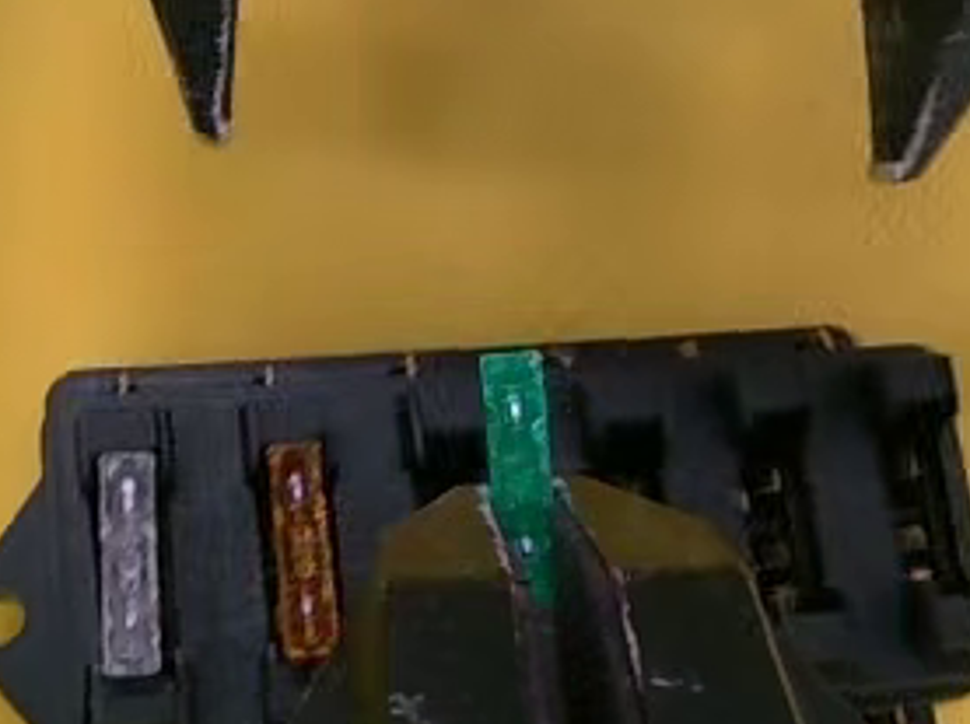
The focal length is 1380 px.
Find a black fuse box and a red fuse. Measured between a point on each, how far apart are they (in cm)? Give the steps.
Black fuse box: at (803, 438), depth ~ 13.9 cm
Red fuse: at (299, 463), depth ~ 12.9 cm
Offset in the image plane ~ 5.0 cm
Depth offset = 13.9 - 12.9 = 1.0 cm
Straight-line distance = sqrt(offset in the image plane**2 + depth offset**2) = sqrt(5.0**2 + 1.0**2) = 5.1 cm
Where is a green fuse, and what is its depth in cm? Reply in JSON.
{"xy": [516, 410], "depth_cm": 10.3}
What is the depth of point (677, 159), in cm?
17.1
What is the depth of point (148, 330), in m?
0.155
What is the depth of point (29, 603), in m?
0.138
